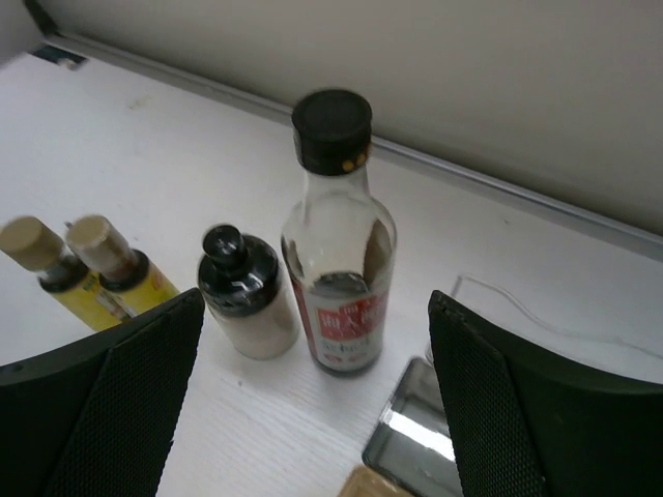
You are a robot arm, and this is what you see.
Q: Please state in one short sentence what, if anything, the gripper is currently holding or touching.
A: The gripper does not appear to be holding anything.
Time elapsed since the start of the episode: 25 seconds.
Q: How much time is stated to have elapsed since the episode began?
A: 25 seconds
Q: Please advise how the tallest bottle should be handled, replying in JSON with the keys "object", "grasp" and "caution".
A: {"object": "tall clear bottle with a black cap", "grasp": "close the fingers gently around the body and keep it upright", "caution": "avoid knocking over the neighbouring bottles"}
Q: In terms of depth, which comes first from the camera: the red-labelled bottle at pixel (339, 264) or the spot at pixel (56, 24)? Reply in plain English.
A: the red-labelled bottle at pixel (339, 264)
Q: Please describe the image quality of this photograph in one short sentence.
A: The image is rather dim and slightly soft, with the objects towards the far left looking blurred.
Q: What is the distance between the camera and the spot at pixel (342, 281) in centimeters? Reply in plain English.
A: About 21.5 centimeters from the camera.
